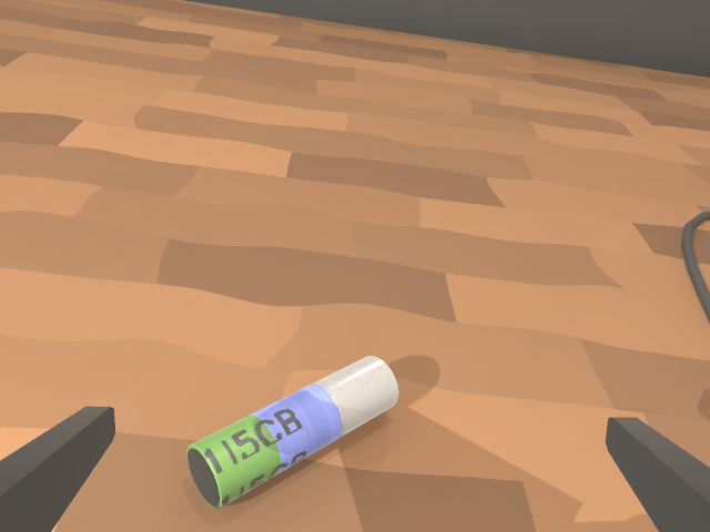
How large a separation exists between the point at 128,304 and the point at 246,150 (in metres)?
0.155

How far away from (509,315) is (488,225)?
0.254ft

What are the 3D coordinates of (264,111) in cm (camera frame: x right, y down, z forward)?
(-6.2, -10.6, 41.6)

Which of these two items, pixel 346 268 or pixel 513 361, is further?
pixel 346 268

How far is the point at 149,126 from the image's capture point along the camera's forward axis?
0.368 meters

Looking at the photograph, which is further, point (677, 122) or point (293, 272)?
point (677, 122)

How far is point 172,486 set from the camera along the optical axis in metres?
0.169

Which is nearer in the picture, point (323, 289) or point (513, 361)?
point (513, 361)

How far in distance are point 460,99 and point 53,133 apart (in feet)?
1.004

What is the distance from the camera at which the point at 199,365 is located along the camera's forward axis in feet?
0.685

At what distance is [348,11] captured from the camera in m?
0.659

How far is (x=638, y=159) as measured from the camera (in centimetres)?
43.8

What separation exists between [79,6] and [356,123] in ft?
1.118

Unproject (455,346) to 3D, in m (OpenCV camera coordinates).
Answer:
(0.039, 0.031, 0.236)

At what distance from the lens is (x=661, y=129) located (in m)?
0.505

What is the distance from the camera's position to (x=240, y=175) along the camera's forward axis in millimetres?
331

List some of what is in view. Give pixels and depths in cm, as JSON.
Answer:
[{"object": "battery", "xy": [290, 430], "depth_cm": 16.9}]

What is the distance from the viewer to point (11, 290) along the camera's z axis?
0.746 feet
